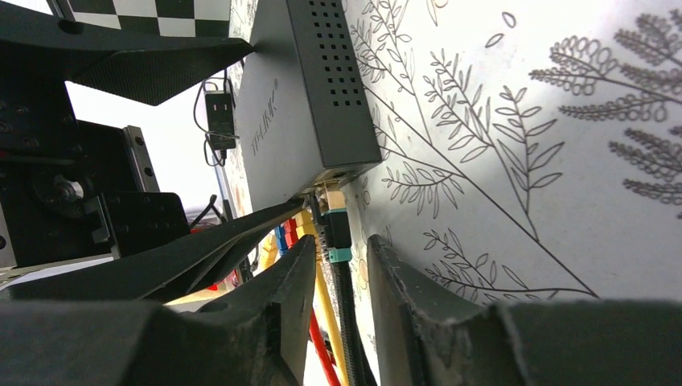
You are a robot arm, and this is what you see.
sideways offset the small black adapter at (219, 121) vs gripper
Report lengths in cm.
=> 15.9 cm to the left.
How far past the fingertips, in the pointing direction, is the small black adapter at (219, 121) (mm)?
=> 277 mm in the pointing direction.
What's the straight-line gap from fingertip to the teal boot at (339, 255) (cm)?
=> It measures 0.7 cm.
